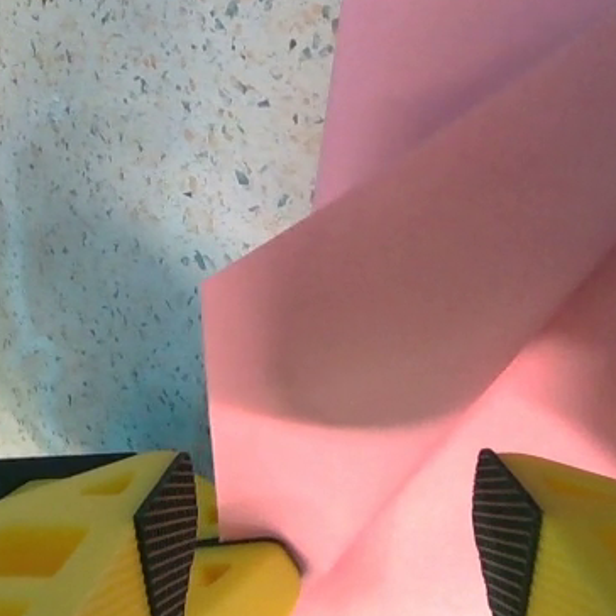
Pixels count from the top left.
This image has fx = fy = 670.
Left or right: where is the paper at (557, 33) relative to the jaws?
right
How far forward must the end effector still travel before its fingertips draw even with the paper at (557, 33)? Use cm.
2.9
